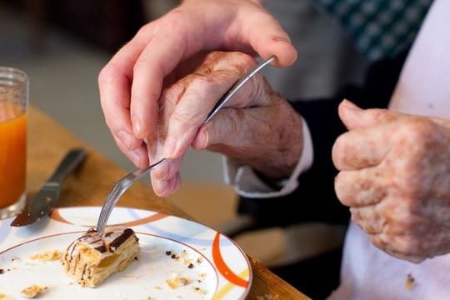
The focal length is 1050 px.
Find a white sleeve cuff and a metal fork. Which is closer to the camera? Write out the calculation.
White sleeve cuff: pixel (256, 184), depth: about 99.1 cm
Metal fork: pixel (142, 172), depth: about 83.8 cm
Depths: 83.8 < 99.1
Closer to the camera: metal fork
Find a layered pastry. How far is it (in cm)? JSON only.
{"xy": [100, 254], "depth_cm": 78.6}
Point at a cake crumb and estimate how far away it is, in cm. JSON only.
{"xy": [47, 256], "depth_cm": 81.4}
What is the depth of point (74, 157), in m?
1.001
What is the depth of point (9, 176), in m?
0.908
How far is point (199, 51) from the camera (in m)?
0.915
